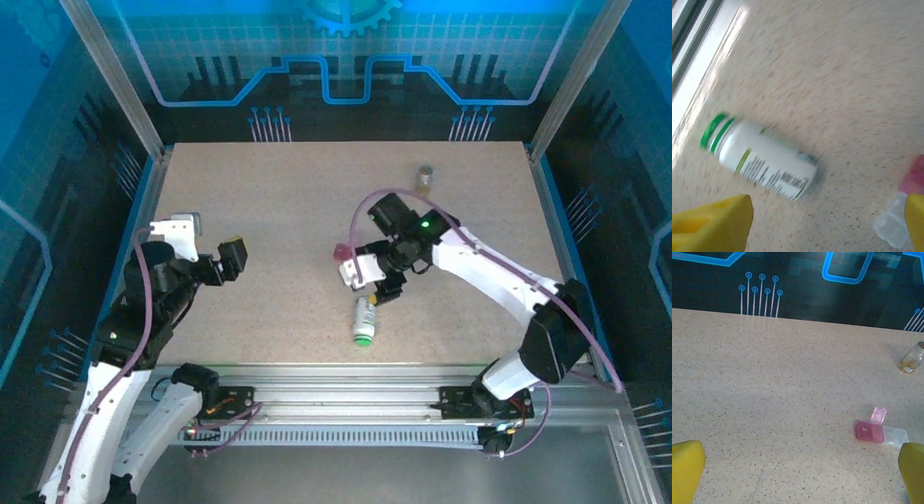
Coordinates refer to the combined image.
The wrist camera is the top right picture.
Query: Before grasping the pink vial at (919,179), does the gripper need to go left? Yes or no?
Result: No.
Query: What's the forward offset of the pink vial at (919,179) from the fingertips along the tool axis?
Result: 12.8 cm.
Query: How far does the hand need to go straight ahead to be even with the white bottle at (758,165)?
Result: 8.2 cm.
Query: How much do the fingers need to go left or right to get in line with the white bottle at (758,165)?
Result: Left by 6.2 cm.
